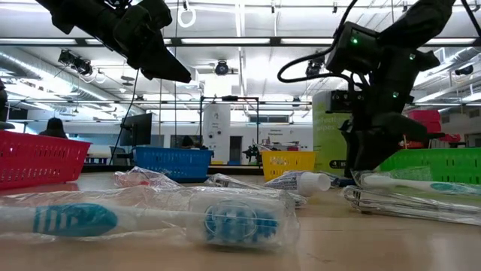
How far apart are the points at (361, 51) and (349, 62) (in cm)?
2.2
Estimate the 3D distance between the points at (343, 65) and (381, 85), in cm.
6.2
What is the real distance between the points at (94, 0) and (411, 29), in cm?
46.6
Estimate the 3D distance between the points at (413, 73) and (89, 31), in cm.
48.8
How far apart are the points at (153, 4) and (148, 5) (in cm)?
0.8
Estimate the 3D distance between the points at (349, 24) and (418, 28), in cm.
9.3
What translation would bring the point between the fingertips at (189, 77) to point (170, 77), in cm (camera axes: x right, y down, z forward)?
-3.4, -0.3, 0.9
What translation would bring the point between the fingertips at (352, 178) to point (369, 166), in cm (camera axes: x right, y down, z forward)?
1.2, -2.3, -2.9
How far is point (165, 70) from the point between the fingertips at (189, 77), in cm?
4.4
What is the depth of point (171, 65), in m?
0.39
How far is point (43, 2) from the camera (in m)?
0.38
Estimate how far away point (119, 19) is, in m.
0.31
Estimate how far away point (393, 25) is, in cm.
34.7
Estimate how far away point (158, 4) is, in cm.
38.6
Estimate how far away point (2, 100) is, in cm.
40.8
